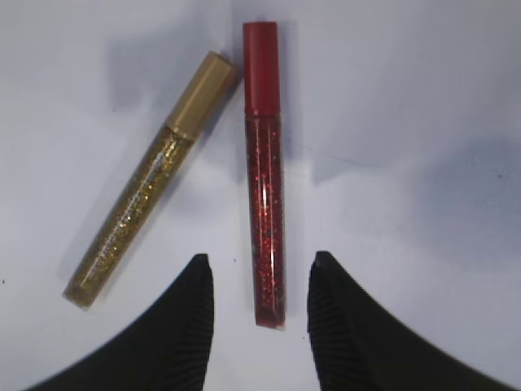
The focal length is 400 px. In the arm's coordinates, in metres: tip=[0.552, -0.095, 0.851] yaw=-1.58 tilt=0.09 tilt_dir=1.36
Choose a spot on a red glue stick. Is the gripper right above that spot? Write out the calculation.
Red glue stick: pixel (265, 188)
Where the gripper would land: (266, 200)
Error right in the image ≈ -0.001 m
Error up in the image ≈ 0.005 m
Image right, in the arm's axes = (cos(yaw), sin(yaw)) = (cos(-1.58), sin(-1.58)) = (-0.009, -1.000)
Image up, in the arm's axes = (-sin(yaw), cos(yaw)) = (1.000, -0.009)
Move = error right * image right + error up * image up = -0.001 * (-0.009, -1.000) + 0.005 * (1.000, -0.009) = (0.005, 0.001) m
New position = tip + move = (0.552, -0.095) + (0.005, 0.001) = (0.557, -0.094) m
Distance to move = sqrt(0.005^2 + 0.001^2) = 0.005 m
Lined up (within 0.02 m)? 0.005 < 0.02, so yes
